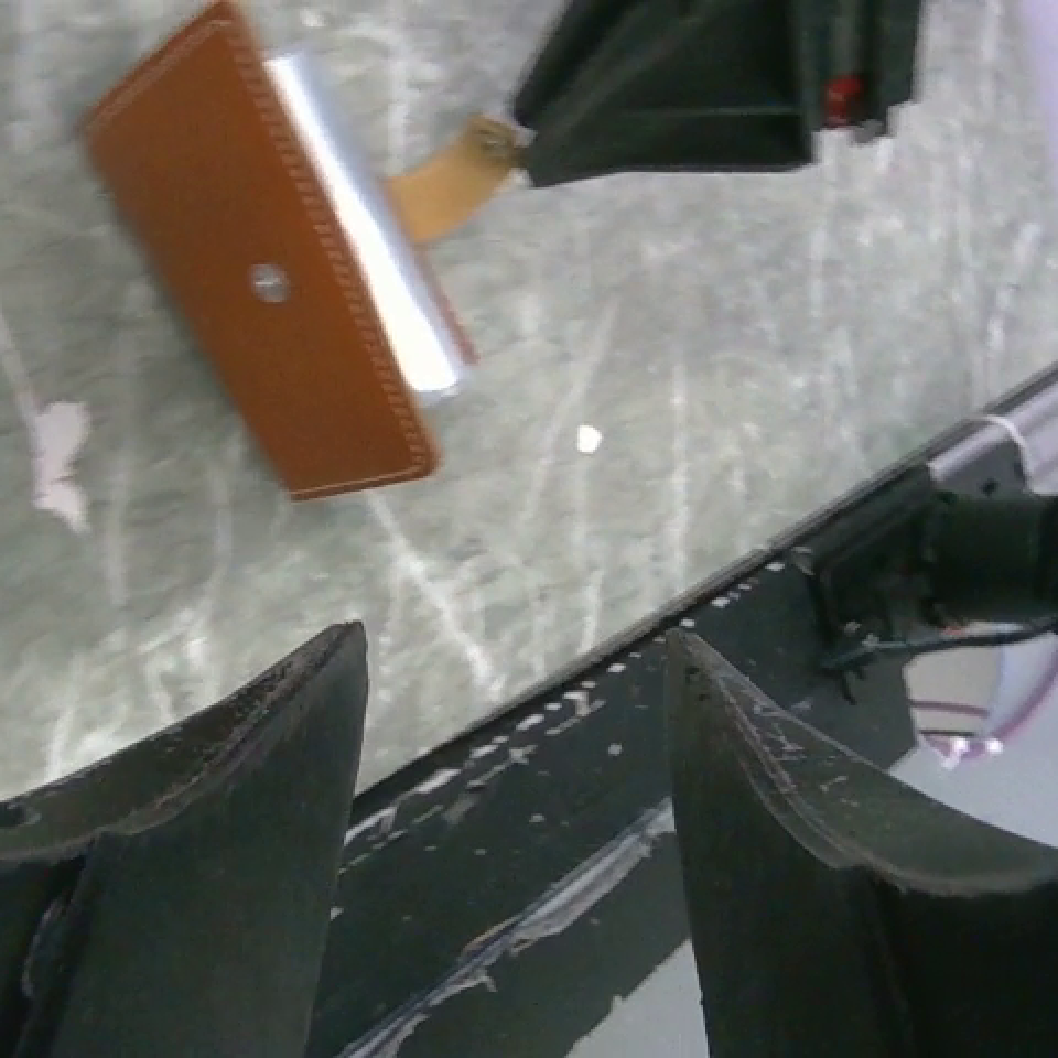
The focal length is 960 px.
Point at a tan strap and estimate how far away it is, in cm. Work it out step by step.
Position in the image: (448, 186)
Endpoints: (437, 152), (480, 208)
Span in pixels = sqrt((480 - 437)**2 + (208 - 152)**2) = 71 px
Actual span ~ 2.2 cm
Depth = focal length * actual span / span in pixels = 960 * 2.2 / 71 = 29.7 cm
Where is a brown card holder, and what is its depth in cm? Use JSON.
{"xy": [278, 236], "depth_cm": 20.7}
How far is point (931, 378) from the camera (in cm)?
49.7
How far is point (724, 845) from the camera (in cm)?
9.7
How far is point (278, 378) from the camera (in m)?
0.228
